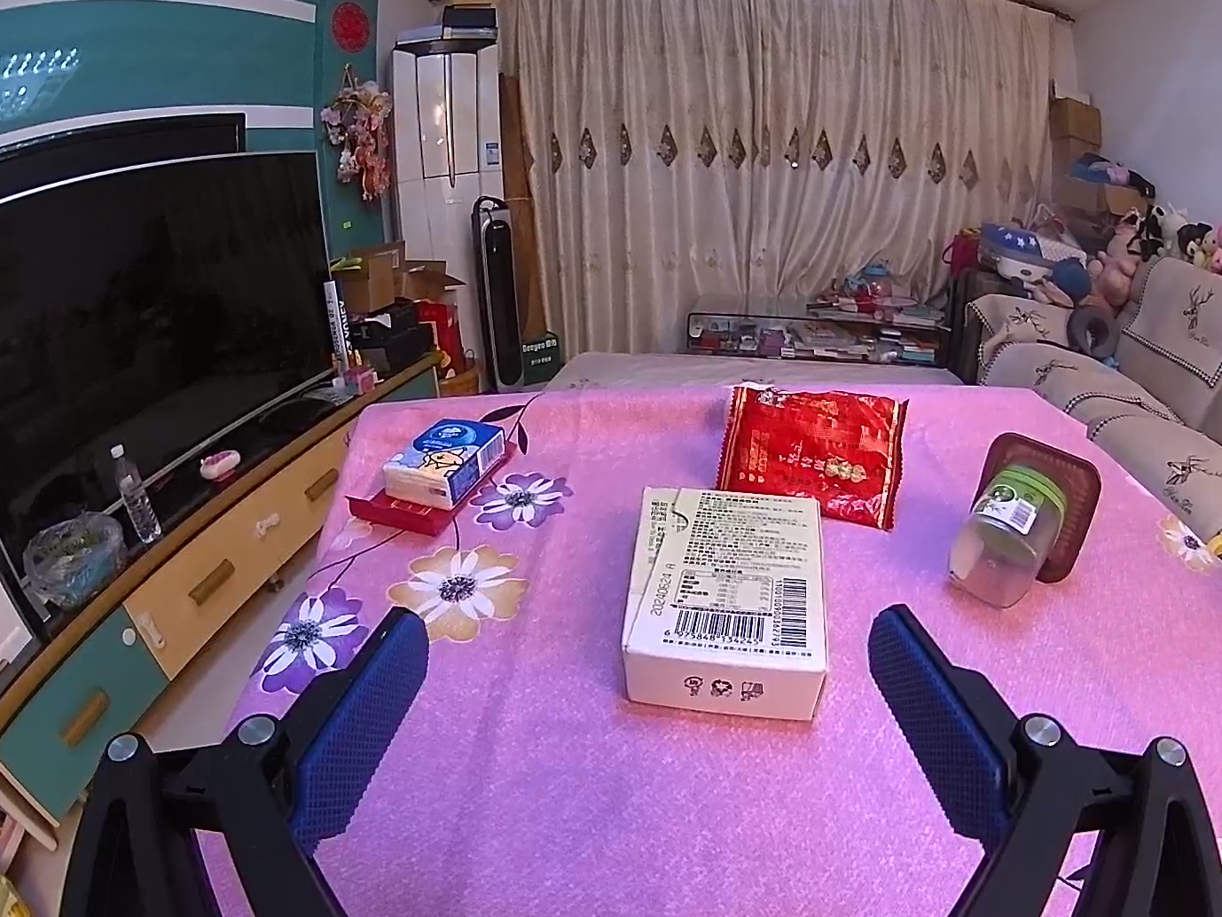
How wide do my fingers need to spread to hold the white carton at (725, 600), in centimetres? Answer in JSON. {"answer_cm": 7.4}
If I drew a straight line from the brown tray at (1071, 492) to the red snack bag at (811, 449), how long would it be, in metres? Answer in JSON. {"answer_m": 0.152}
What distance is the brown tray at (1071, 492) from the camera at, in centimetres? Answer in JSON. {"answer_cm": 21.3}
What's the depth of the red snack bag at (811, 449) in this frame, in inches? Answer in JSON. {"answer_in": 12.0}
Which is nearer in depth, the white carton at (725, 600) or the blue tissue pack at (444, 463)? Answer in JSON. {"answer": "white carton"}
